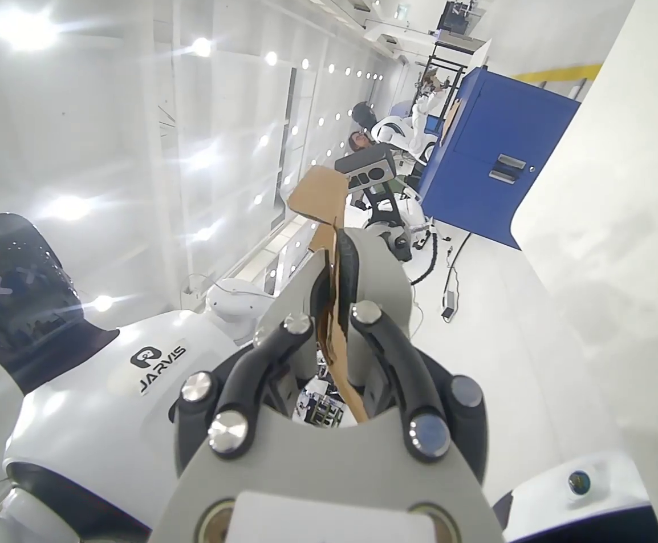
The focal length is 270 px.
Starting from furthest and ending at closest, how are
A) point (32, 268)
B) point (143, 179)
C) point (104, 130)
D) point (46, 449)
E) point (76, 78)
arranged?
1. point (143, 179)
2. point (104, 130)
3. point (76, 78)
4. point (32, 268)
5. point (46, 449)

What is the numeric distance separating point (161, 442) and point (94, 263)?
13.165 feet

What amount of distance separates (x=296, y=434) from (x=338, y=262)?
6.5cm

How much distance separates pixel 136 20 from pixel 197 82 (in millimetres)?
1015

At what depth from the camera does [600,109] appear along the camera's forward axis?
1.381ft

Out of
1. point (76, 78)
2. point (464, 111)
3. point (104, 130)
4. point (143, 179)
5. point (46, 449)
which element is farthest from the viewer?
point (143, 179)

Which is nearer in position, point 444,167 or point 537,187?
point 537,187

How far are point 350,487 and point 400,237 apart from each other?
260mm

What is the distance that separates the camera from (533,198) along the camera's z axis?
21.62 inches

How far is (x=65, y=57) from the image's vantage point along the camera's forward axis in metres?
2.253

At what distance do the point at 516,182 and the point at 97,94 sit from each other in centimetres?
396.8

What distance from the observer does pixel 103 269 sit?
11.033ft

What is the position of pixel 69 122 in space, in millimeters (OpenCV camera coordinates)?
(-2720, -1546, 2513)

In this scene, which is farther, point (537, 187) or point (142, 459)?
point (537, 187)

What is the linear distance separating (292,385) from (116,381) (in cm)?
35.5

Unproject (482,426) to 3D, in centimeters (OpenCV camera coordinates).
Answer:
(3.6, 3.6, 6.5)

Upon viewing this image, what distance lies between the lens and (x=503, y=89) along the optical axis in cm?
95.4

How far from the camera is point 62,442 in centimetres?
27.8

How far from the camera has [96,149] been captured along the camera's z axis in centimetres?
283.1

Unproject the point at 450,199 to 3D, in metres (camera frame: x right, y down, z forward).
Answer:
(0.585, -0.337, 1.273)

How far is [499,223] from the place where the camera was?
125.9 cm

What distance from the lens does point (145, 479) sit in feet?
0.962

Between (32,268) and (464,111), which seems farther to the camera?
(464,111)
